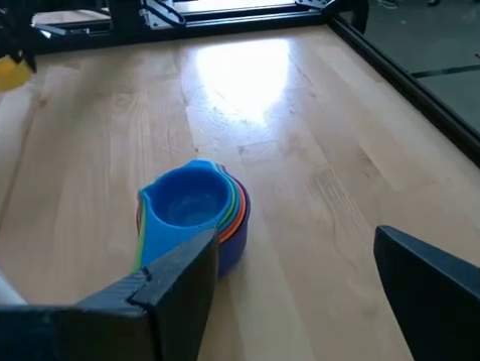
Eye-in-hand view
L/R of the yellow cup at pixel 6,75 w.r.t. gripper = left
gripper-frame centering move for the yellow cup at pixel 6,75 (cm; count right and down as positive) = [-29.6, -4.2]
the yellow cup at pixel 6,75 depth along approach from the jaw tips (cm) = 27.9
